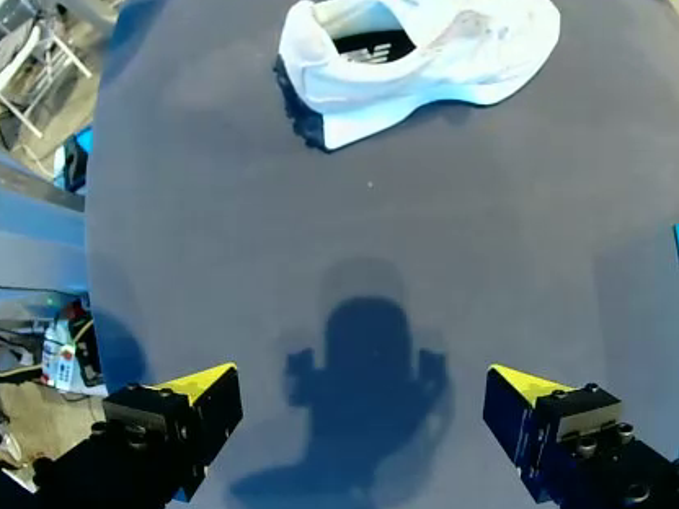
### Which is farther away in this picture, the shoe at (423, 41) or the point at (332, 209)?
the point at (332, 209)

### Which has the larger depth value, the point at (105, 70) or the point at (642, 327)?
the point at (105, 70)

### I need the actual distance from the point at (275, 196) to the shoe at (423, 41), not the on-screen one. Use mm. Roughly is fine.
roughly 172 mm

